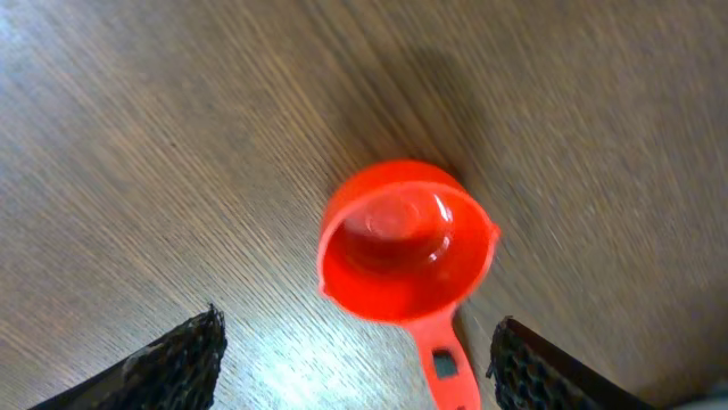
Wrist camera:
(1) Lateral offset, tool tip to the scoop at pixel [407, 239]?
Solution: Something like 2 centimetres to the right.
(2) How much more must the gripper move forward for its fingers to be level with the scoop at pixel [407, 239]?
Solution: Roughly 6 centimetres.
